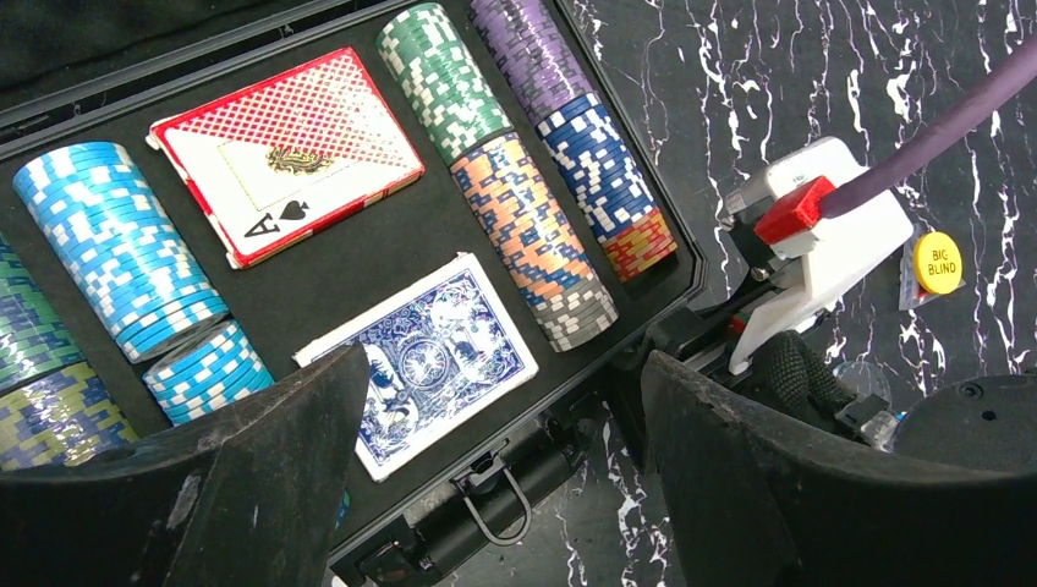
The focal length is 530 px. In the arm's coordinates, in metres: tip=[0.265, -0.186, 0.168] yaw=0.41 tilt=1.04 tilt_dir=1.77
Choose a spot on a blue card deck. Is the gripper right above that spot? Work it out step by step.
Blue card deck: at (421, 360)
Going straight down, the gripper lands at: (431, 362)
Gap right in the picture ≈ -0.005 m
Gap up in the picture ≈ 0.001 m
Picture right, in the arm's axes = (cos(yaw), sin(yaw)) = (cos(0.41), sin(0.41)) = (0.917, 0.399)
Picture up, in the arm's axes = (-sin(yaw), cos(yaw)) = (-0.399, 0.917)
Move = gap right × picture right + gap up × picture up = -0.005 × (0.917, 0.399) + 0.001 × (-0.399, 0.917) = (-0.005, -0.001) m
Target = tip + move = (0.265, -0.186) + (-0.005, -0.001) = (0.260, -0.187) m
Length of the move = √((-0.005)² + (-0.001)²) = 0.005 m
Lined up (within 0.02 m)? 0.005 < 0.02, so yes
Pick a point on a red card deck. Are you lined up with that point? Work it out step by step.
Red card deck: at (287, 147)
Going straight down, the gripper lands at: (431, 362)
Gap right in the picture ≈ -0.064 m
Gap up in the picture ≈ 0.090 m
Picture right, in the arm's axes = (cos(yaw), sin(yaw)) = (cos(0.41), sin(0.41)) = (0.917, 0.399)
Picture up, in the arm's axes = (-sin(yaw), cos(yaw)) = (-0.399, 0.917)
Move = gap right × picture right + gap up × picture up = -0.064 × (0.917, 0.399) + 0.090 × (-0.399, 0.917) = (-0.095, 0.057) m
Target = tip + move = (0.265, -0.186) + (-0.095, 0.057) = (0.170, -0.129) m
Length of the move = √((-0.095)² + 0.057²) = 0.111 m
Lined up (within 0.02 m)? 0.111 ≥ 0.02, so no
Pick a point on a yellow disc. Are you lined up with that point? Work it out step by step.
Yellow disc: at (939, 262)
Going straight down, the gripper lands at: (431, 362)
Gap right in the picture ≈ 0.415 m
Gap up in the picture ≈ 0.082 m
Picture right, in the arm's axes = (cos(yaw), sin(yaw)) = (cos(0.41), sin(0.41)) = (0.917, 0.399)
Picture up, in the arm's axes = (-sin(yaw), cos(yaw)) = (-0.399, 0.917)
Move = gap right × picture right + gap up × picture up = 0.415 × (0.917, 0.399) + 0.082 × (-0.399, 0.917) = (0.348, 0.241) m
Target = tip + move = (0.265, -0.186) + (0.348, 0.241) = (0.613, 0.055) m
Length of the move = √(0.348² + 0.241²) = 0.423 m
Lined up (within 0.02 m)? 0.423 ≥ 0.02, so no
